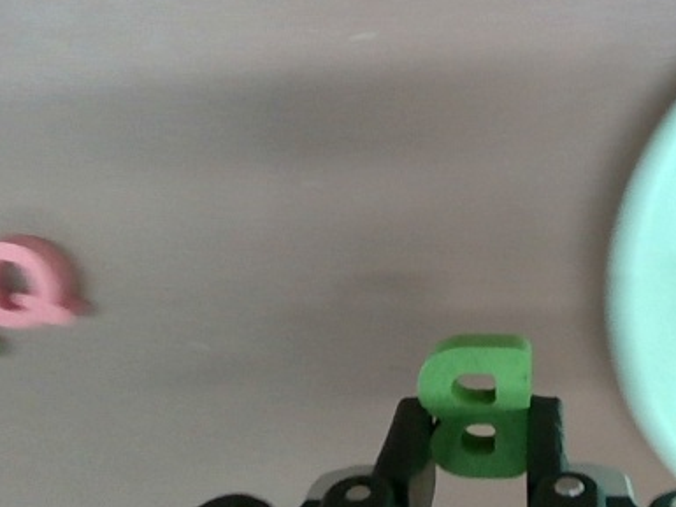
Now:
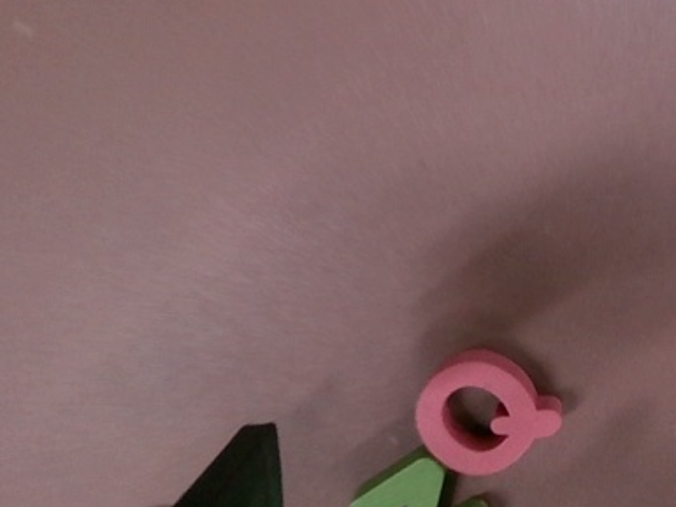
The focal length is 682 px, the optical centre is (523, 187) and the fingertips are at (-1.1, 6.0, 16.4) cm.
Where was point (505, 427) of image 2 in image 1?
[25, 302]
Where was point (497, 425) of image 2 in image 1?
[20, 298]
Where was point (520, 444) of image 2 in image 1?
[32, 318]
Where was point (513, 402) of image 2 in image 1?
[42, 289]
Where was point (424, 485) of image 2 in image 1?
out of view
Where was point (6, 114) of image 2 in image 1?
out of view
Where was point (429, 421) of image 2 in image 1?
out of view
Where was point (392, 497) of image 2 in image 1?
out of view
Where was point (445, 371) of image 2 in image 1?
[0, 243]
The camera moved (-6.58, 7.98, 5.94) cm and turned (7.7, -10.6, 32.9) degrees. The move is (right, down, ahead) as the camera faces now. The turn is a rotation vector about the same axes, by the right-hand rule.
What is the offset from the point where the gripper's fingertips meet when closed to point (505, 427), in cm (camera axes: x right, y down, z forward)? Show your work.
Same point in image 1: (25, 302)
Lens distortion: small
Corrected for the turn = (25, 302) rotated by (-7.7, 10.6, -32.9) degrees = (326, 590)
Disparity in x = 326 − 505 = -179 px
Pixels from centre = 326 − 523 = -197 px
Depth = (focal length × move right − pixels from centre × move ahead) / disparity = (682 × (-6.58) − (-197) × 5.94) / (-179) = (-4487.56 − (-1170.18)) / (-179) = -3317.38 / (-179) = 18.5 cm
Right of the camera = (x − centre x) × depth / focal length = (505 − 523) × 18.5 / 682 = -0.5 cm
Down from the camera = (y − centre y) × depth / focal length = (427 − 187) × 18.5 / 682 = 6.5 cm
From the fingertips = (right, down, depth) − fingertips = (-0.5, 6.5, 18.5) − (-1.1, 6.0, 16.4) = (0.6, 0.5, 2.1) cm
If I closed now, would that point be between the fingertips? no
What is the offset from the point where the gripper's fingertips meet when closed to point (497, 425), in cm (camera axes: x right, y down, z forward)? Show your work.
Same point in image 1: (20, 298)
Lens distortion: small
Corrected for the turn = (20, 298) rotated by (-7.7, 10.6, -32.9) degrees = (320, 588)
Disparity in x = 320 − 497 = -177 px
Pixels from centre = 320 − 523 = -203 px
Depth = (focal length × move right − pixels from centre × move ahead) / disparity = (682 × (-6.58) − (-203) × 5.94) / (-177) = (-4487.56 − (-1205.82)) / (-177) = -3281.74 / (-177) = 18.5 cm
Right of the camera = (x − centre x) × depth / focal length = (497 − 523) × 18.5 / 682 = -0.7 cm
Down from the camera = (y − centre y) × depth / focal length = (425 − 187) × 18.5 / 682 = 6.5 cm
From the fingertips = (right, down, depth) − fingertips = (-0.7, 6.5, 18.5) − (-1.1, 6.0, 16.4) = (0.4, 0.5, 2.1) cm
If I closed now, would that point be between the fingertips? no
